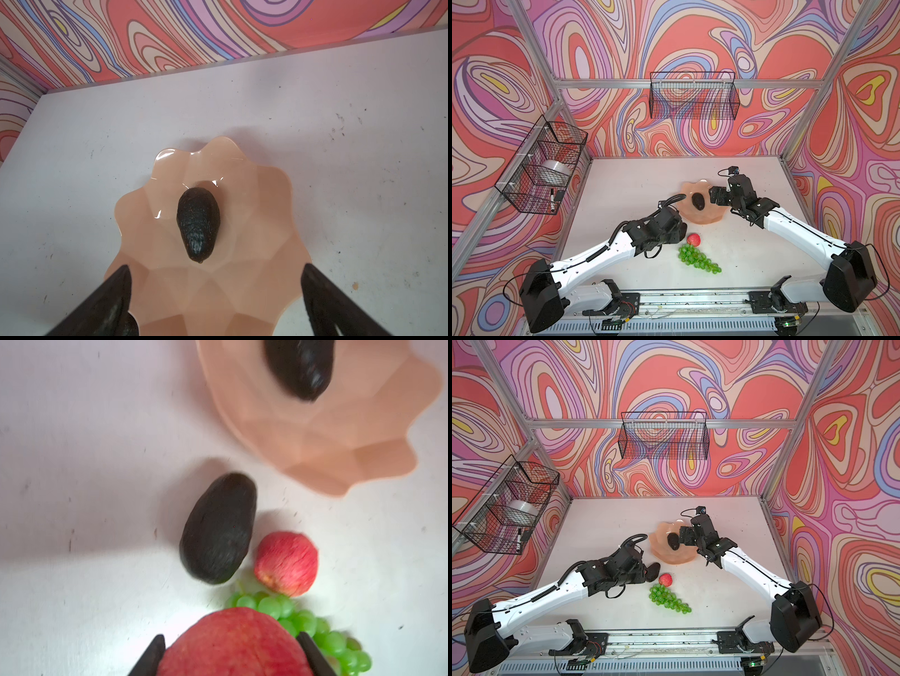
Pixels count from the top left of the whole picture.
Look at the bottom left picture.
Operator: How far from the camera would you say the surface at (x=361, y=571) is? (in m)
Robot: 0.273 m
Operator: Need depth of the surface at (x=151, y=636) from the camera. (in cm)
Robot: 20.4 cm
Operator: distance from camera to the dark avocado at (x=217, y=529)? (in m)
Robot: 0.174 m
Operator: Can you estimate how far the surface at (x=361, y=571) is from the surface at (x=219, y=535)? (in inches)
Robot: 7.9 in
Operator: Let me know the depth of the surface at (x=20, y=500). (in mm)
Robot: 185 mm
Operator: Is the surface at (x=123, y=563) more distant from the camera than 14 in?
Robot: no
